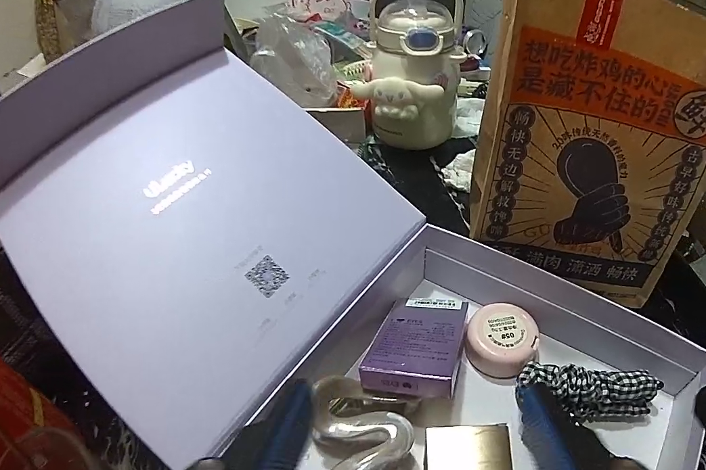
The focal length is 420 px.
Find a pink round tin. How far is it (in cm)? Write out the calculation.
Pixel: (501, 340)
Edge pixels: (498, 379), (506, 302)
Size in pixels = √((506 − 498)² + (379 − 302)²) = 77 px
True size ≈ 5.2 cm
Depth = focal length × true size / size in pixels = 420 × 5.2 / 77 = 28.4 cm
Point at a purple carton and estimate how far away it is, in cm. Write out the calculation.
Pixel: (411, 355)
Edge pixels: (373, 340), (461, 353)
Size in pixels = √((461 − 373)² + (353 − 340)²) = 89 px
True size ≈ 5.1 cm
Depth = focal length × true size / size in pixels = 420 × 5.1 / 89 = 24.1 cm
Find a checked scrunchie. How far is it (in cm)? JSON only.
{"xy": [590, 386], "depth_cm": 22.5}
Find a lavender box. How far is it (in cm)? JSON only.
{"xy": [678, 362], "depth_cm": 23.3}
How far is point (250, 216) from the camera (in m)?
0.229
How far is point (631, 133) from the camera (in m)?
0.208
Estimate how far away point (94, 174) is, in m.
0.192
